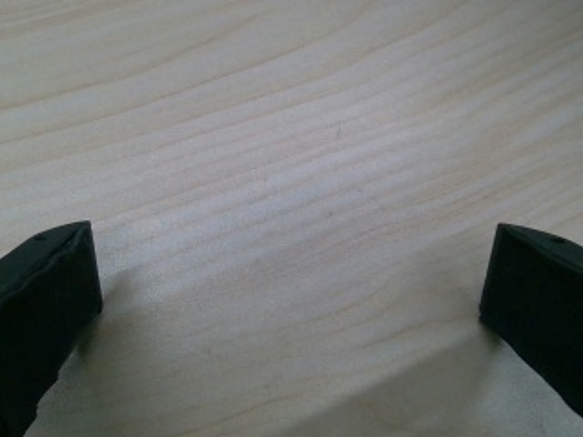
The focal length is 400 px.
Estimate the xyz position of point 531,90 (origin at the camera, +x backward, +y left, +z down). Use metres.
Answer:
(-0.134, -0.077, -0.041)

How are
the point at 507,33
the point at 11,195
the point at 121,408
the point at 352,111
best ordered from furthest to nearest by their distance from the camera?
the point at 507,33, the point at 352,111, the point at 11,195, the point at 121,408

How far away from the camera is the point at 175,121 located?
119mm

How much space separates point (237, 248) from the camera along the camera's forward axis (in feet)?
0.34

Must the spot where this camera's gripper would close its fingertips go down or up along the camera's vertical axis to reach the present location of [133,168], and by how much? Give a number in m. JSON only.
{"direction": "up", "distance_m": 0.022}

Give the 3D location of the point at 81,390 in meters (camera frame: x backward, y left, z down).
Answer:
(-0.084, 0.047, 0.039)

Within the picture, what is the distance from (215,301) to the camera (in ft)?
0.31

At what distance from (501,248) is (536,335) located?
0.02m

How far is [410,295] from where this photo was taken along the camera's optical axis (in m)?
0.10

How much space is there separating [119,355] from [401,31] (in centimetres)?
13.7

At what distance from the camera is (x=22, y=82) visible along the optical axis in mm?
122

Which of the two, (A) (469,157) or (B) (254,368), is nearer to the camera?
(B) (254,368)

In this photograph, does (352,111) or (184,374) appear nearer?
(184,374)

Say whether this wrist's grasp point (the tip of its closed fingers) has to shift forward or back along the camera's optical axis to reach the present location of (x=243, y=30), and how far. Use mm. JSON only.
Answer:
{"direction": "forward", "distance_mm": 25}

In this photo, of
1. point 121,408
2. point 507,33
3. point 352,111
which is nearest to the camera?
point 121,408

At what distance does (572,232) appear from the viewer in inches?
4.40

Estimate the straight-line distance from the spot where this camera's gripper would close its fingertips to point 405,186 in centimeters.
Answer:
3.7

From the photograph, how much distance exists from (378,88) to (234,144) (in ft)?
0.17

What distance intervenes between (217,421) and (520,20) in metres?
0.17

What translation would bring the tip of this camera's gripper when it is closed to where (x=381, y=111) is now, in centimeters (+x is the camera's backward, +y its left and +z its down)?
(-1.2, -2.9, -4.1)

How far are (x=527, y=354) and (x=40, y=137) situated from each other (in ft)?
0.44

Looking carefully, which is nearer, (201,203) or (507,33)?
(201,203)

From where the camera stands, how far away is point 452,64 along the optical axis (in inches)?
5.41

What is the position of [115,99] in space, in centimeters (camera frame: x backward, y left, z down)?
(-12.1, 5.6, -3.8)

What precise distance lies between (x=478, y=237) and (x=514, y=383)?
1.41 inches

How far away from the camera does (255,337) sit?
9.3 cm

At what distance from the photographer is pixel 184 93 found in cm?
12.4
